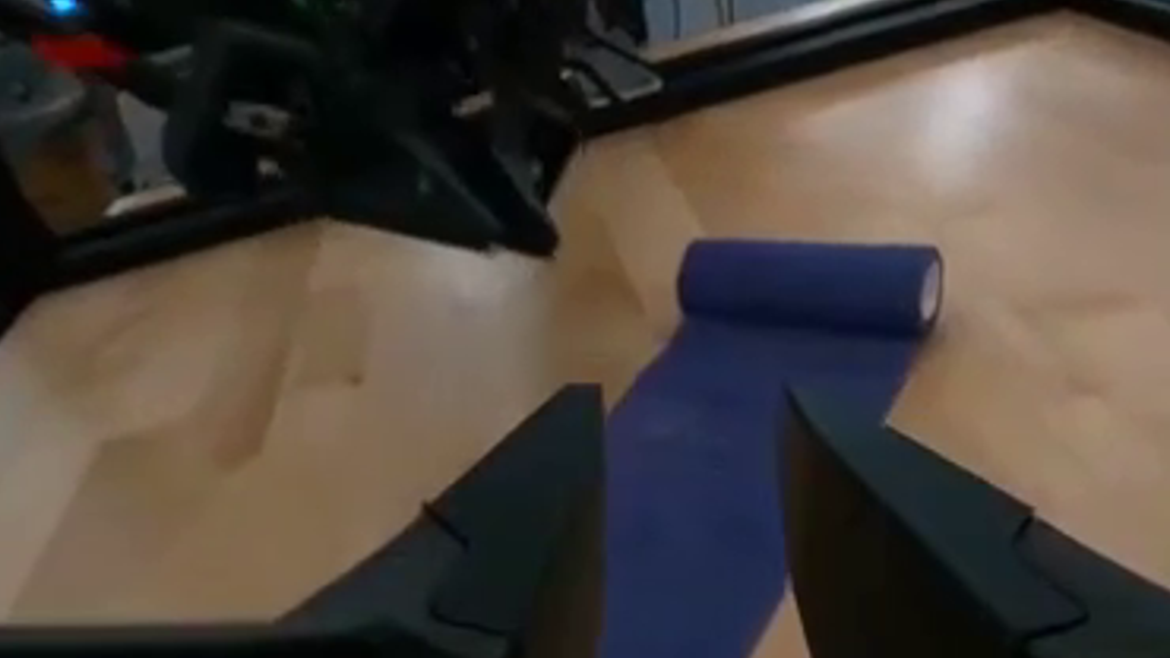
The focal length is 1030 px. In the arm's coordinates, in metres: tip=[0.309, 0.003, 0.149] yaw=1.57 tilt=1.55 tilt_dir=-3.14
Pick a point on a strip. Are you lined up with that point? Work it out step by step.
Strip: pixel (697, 501)
Going straight down, the gripper lands: below the image
Error right in the image ≈ -0.011 m
Error up in the image ≈ 0.183 m
Image right, in the arm's axes = (cos(yaw), sin(yaw)) = (cos(1.57), sin(1.57)) = (0.001, 1.000)
Image up, in the arm's axes = (-sin(yaw), cos(yaw)) = (-1.000, 0.001)
Move = error right * image right + error up * image up = -0.011 * (0.001, 1.000) + 0.183 * (-1.000, 0.001) = (-0.183, -0.011) m
Goal = tip + move = (0.309, 0.003) + (-0.183, -0.011) = (0.126, -0.008) m
Distance to move = sqrt((-0.183)^2 + (-0.011)^2) = 0.183 m
Lined up (within 0.02 m)? 0.183 >= 0.02, so no
